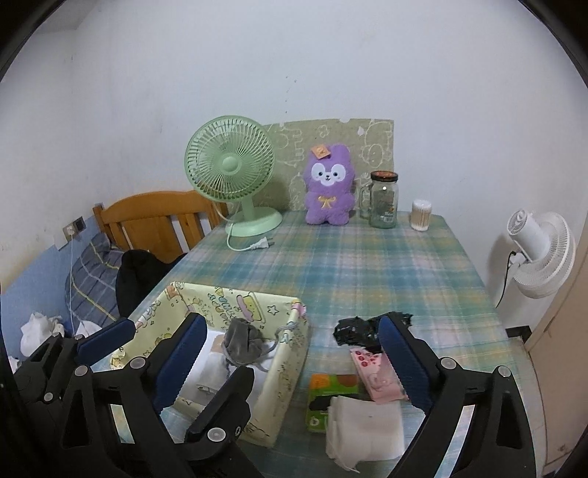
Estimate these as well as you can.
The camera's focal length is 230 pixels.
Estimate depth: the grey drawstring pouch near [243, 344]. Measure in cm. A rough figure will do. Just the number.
25
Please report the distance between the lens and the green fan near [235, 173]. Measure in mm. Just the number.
482
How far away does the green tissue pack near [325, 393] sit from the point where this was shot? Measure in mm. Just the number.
216
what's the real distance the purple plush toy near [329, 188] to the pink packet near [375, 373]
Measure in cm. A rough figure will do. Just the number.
45
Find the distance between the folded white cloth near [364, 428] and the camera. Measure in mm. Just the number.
157
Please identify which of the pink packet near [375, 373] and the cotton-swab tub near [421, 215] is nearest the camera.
pink packet
